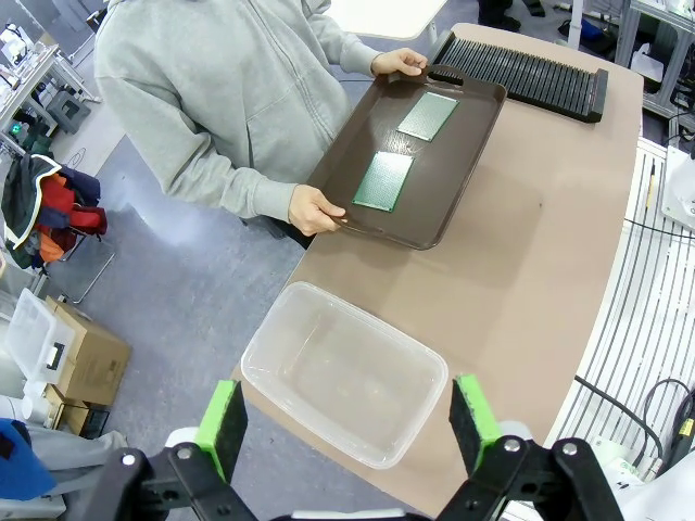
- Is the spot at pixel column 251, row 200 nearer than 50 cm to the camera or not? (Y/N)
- N
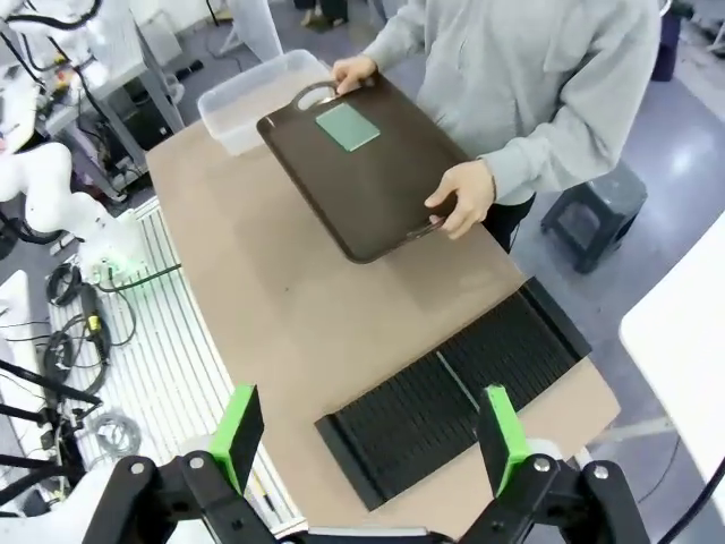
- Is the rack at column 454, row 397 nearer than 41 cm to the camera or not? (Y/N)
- N
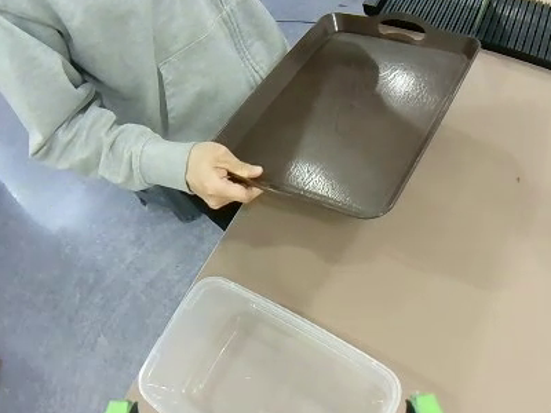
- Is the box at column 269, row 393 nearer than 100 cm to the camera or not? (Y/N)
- Y
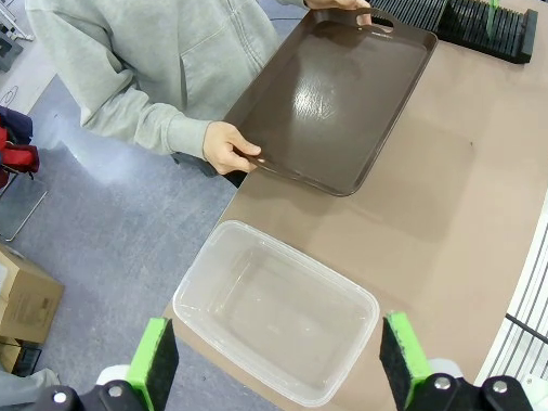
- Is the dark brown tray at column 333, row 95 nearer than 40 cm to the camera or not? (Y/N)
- N
